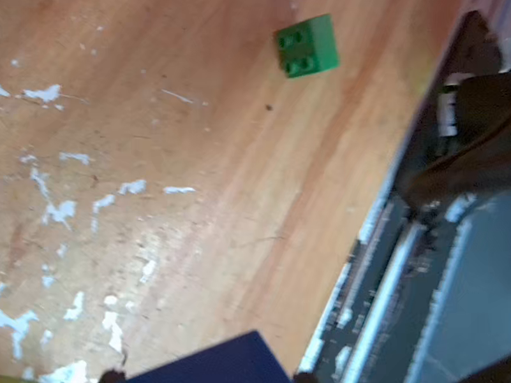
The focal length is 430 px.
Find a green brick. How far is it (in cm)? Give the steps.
Location: (306, 41)
Opposite edges: (279, 52), (334, 40)
Apparent span = √((334 - 279)² + (52 - 40)²) = 56 px
Actual span ≈ 3.6 cm
Distance = focal length · actual span / apparent span = 430 · 3.6 / 56 = 27.6 cm
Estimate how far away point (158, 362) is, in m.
0.245
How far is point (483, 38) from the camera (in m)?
0.422
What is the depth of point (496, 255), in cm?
44.3
